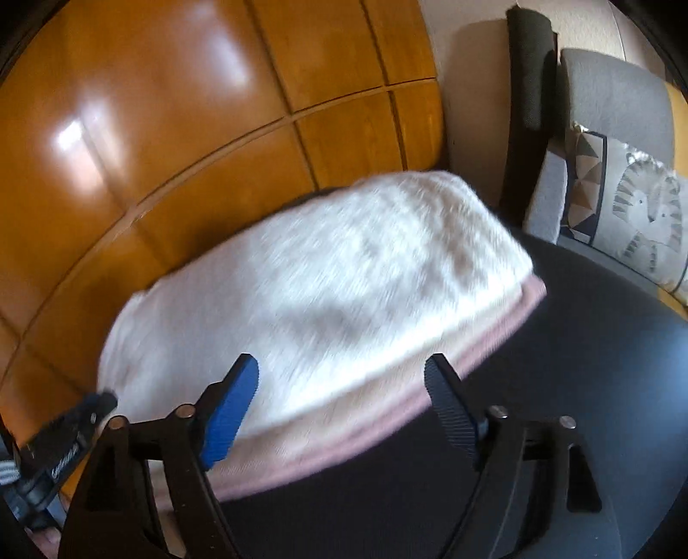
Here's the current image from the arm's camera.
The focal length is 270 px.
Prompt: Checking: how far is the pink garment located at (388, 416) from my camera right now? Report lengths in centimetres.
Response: 14.9 centimetres.

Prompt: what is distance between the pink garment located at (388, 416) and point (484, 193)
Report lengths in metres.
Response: 1.088 metres.

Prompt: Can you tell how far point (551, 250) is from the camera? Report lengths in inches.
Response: 9.1 inches.

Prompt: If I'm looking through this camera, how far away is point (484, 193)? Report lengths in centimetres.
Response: 94.0 centimetres.

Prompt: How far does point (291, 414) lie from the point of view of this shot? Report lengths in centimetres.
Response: 15.2 centimetres.

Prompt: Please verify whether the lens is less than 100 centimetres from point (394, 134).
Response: Yes.

